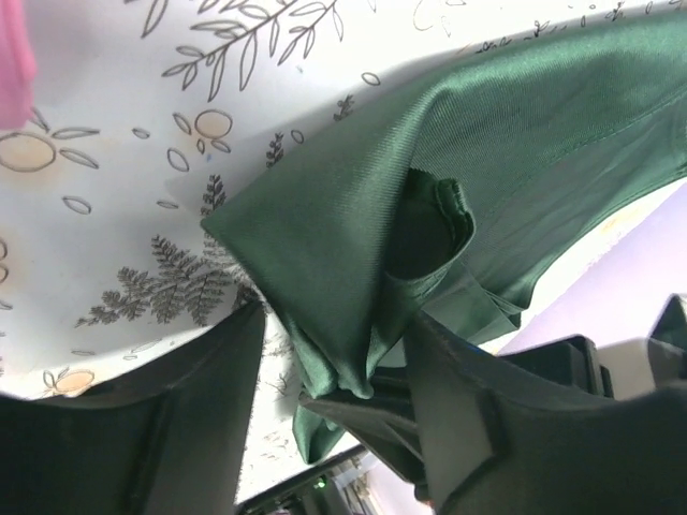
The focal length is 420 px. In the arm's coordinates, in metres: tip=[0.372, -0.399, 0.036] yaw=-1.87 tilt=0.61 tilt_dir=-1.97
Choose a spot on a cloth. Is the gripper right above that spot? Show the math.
Cloth: at (544, 136)
Going straight down, the gripper lands at: (331, 312)
Error right in the picture ≈ 0.103 m
Error up in the picture ≈ 0.030 m
Picture right, in the arm's axes = (cos(yaw), sin(yaw)) = (cos(-1.87), sin(-1.87)) = (-0.295, -0.956)
Picture up, in the arm's axes = (-sin(yaw), cos(yaw)) = (0.956, -0.295)
Move = error right * picture right + error up * picture up = 0.103 * (-0.295, -0.956) + 0.030 * (0.956, -0.295) = (-0.002, -0.107) m
Goal = tip + move = (0.372, -0.399) + (-0.002, -0.107) = (0.370, -0.506) m
Length of the move = sqrt((-0.002)^2 + (-0.107)^2) = 0.107 m
Lined up (within 0.02 m)? 0.107 >= 0.02, so no
